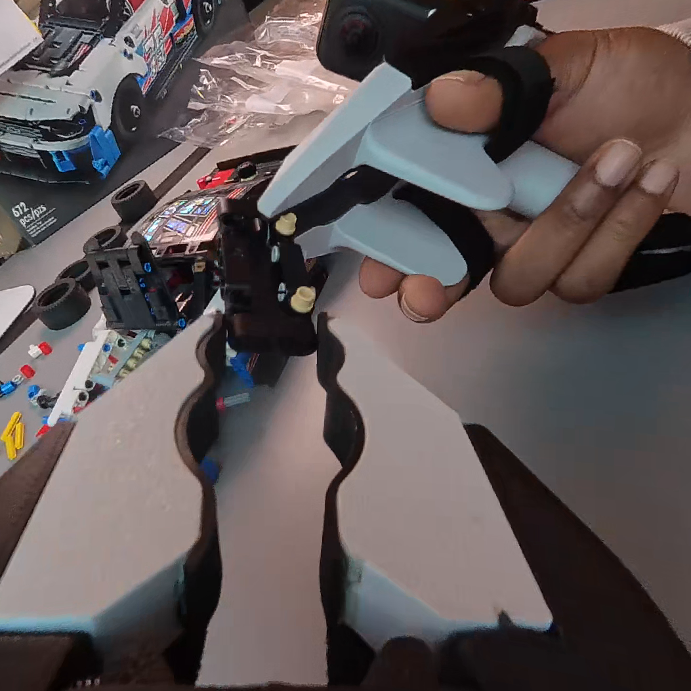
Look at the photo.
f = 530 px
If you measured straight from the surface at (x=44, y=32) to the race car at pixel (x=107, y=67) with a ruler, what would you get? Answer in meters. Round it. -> approximately 0.07 meters
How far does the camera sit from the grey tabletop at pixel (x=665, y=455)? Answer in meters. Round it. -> approximately 0.20 meters
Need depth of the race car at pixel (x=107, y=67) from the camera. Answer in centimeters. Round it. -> approximately 56 centimeters
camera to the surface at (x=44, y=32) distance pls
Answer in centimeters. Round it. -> approximately 51 centimeters
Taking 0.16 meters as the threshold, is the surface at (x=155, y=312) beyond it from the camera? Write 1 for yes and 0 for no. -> 1
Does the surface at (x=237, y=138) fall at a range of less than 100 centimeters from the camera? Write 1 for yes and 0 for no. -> 1
